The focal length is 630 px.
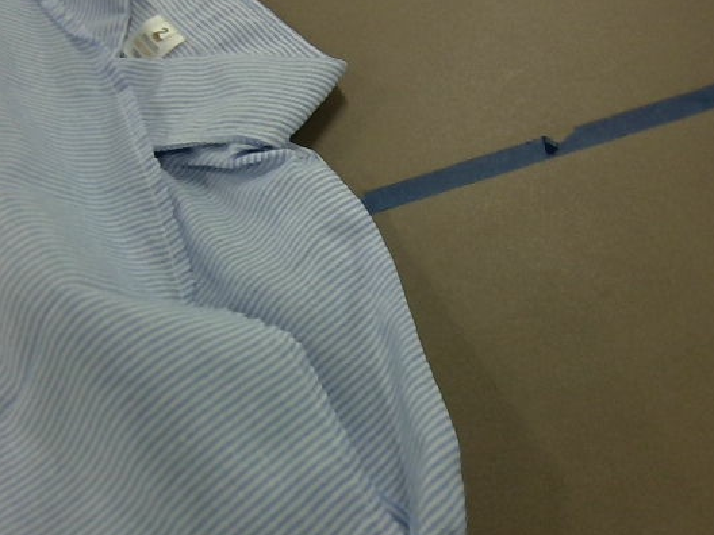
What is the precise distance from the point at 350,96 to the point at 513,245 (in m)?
0.09

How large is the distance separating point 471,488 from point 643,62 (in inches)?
6.63

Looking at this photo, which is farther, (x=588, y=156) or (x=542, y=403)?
(x=588, y=156)

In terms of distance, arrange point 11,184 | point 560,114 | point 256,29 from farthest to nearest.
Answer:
point 256,29 > point 560,114 > point 11,184

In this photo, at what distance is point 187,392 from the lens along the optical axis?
0.17 meters

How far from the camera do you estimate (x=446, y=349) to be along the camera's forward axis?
0.19 m

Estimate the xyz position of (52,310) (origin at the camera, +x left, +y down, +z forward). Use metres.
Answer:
(0.087, 0.012, 0.179)

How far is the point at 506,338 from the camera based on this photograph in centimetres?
19.2

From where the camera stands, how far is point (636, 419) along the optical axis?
0.17 m

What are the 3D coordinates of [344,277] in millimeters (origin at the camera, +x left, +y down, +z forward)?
(4, 3, 201)

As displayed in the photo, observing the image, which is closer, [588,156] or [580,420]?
[580,420]

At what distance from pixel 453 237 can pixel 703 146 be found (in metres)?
0.09

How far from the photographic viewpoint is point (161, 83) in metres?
0.26

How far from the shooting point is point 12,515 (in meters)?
0.17

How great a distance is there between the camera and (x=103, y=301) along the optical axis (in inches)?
6.94

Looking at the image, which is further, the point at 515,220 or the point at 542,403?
the point at 515,220

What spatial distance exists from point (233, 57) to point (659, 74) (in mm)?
165

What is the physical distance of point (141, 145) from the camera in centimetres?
23.7

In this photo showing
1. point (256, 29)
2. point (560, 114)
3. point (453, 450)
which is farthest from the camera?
point (256, 29)

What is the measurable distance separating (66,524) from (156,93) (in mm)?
163

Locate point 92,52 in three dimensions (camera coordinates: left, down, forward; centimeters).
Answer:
(11.0, -9.0, 26.2)

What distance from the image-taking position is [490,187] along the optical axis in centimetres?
21.7

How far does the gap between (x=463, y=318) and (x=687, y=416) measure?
6.9cm
